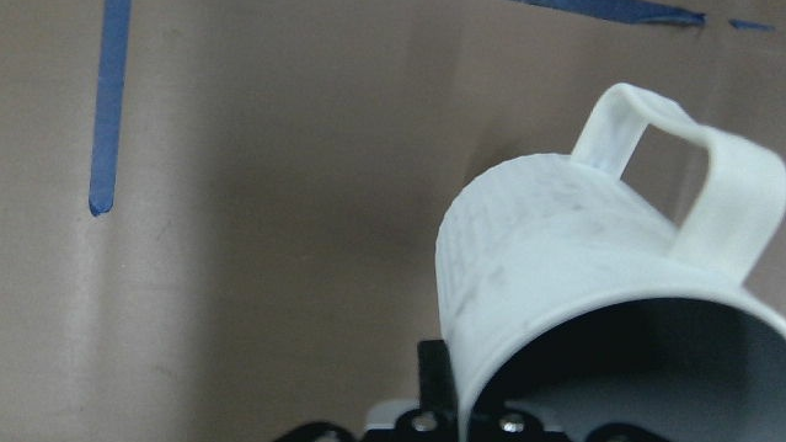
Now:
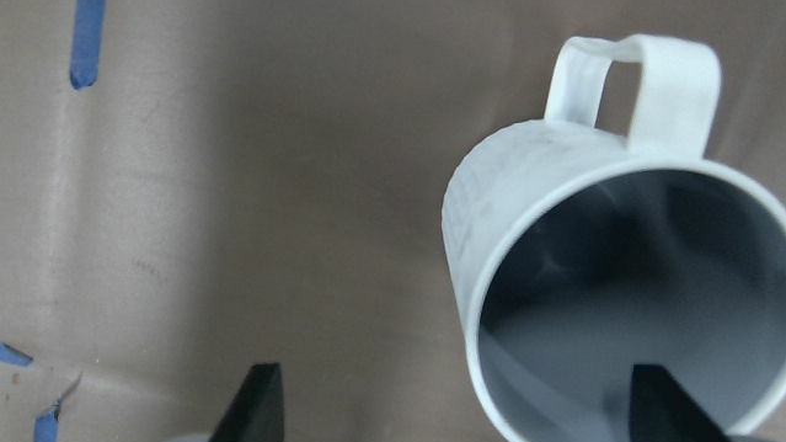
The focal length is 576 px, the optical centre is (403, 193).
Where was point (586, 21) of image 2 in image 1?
[540, 121]
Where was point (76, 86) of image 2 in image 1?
[95, 214]
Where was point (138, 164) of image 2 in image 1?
[153, 277]
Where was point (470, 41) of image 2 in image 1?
[441, 146]
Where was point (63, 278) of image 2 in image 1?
[87, 387]
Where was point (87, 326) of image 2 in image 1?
[111, 429]
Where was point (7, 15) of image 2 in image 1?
[32, 157]
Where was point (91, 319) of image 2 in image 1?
[115, 422]
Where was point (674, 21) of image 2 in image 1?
hidden
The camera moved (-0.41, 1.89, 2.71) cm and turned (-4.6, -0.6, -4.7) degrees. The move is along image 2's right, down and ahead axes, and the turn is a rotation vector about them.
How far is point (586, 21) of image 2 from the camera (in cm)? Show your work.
In image 1: (540, 121)
Lens distortion: small
With the camera's turn undone = (540, 121) rotated by (4.6, 0.6, 4.7) degrees = (556, 85)
Disparity in y = 85 - 21 = 64 px
Pixels from centre = 85 - 193 = -108 px
Depth = (focal length * move down - pixels from centre * move ahead) / disparity = (576 * 1.89 - (-108) * 2.71) / 64 = (1088.64 - (-292.68)) / 64 = 1381.32 / 64 = 21.6 cm
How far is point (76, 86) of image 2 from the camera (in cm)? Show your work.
In image 1: (95, 214)
Lens distortion: small
With the camera's turn undone = (95, 214) rotated by (4.6, 0.6, 4.7) degrees = (103, 143)
Disparity in y = 143 - 86 = 57 px
Pixels from centre = 143 - 193 = -50 px
Depth = (focal length * move down - pixels from centre * move ahead) / disparity = (576 * 1.89 - (-50) * 2.71) / 57 = (1088.64 - (-135.5)) / 57 = 1224.14 / 57 = 21.5 cm
